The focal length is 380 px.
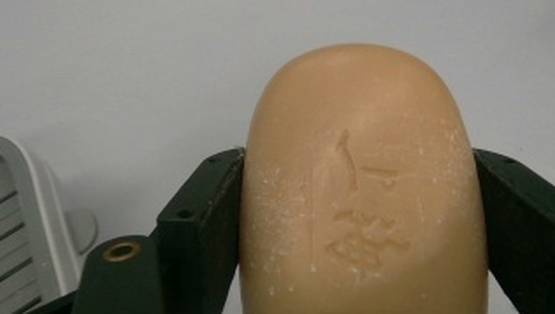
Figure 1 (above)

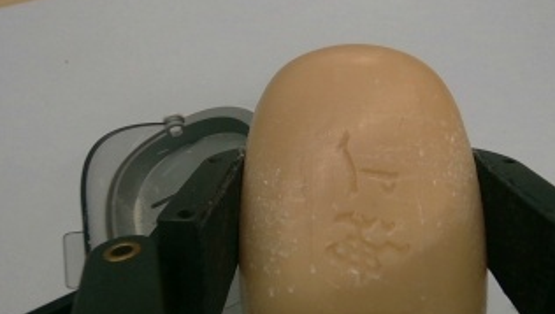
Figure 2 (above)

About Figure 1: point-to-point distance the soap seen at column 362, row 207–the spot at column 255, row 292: 2.7 cm
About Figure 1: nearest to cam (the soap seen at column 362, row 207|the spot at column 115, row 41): the soap seen at column 362, row 207
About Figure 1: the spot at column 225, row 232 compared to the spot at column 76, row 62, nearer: the spot at column 225, row 232
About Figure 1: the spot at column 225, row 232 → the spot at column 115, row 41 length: 23.6 cm
